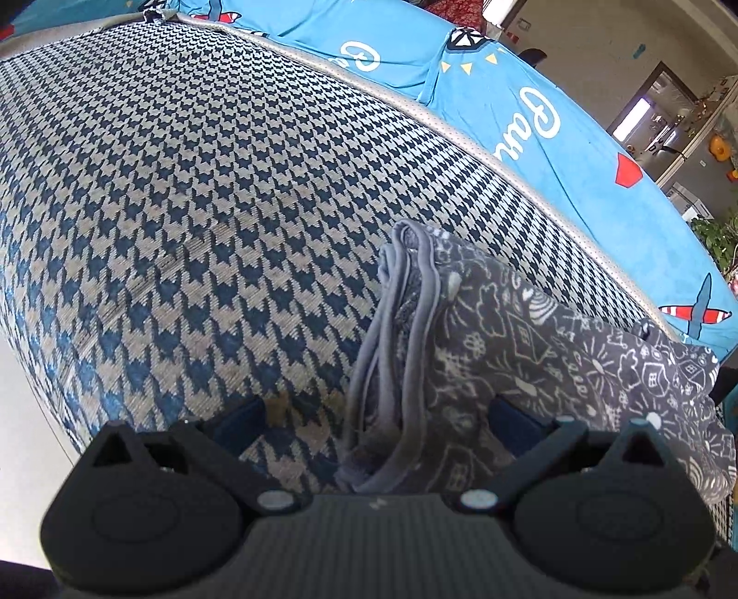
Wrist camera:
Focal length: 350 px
The spot at 119,102 — depth? Round it. Roughly 0.23 m
From where this photo was taken, how far away is the spot at 453,328? Round it. Roughly 0.19 m
What distance separates the spot at 514,232 from the spot at 119,102? Round it. Roughly 0.47 m
